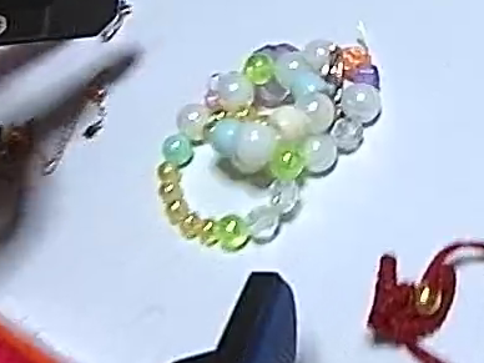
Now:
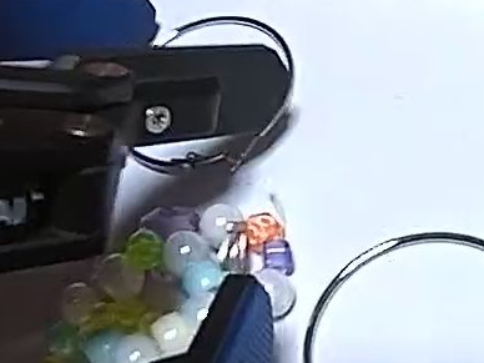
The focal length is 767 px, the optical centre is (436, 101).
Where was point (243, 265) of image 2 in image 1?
[342, 78]
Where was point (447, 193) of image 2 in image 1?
out of view
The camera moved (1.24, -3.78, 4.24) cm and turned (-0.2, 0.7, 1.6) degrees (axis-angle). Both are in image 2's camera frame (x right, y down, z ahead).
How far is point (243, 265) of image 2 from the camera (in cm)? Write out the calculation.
Match in image 1: (342, 78)
Lens distortion: too large to triangulate
Depth ≈ 14.5 cm
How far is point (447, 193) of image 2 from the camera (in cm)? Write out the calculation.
Match in image 1: out of view, so can't triangulate
Depth ≈ 16.1 cm
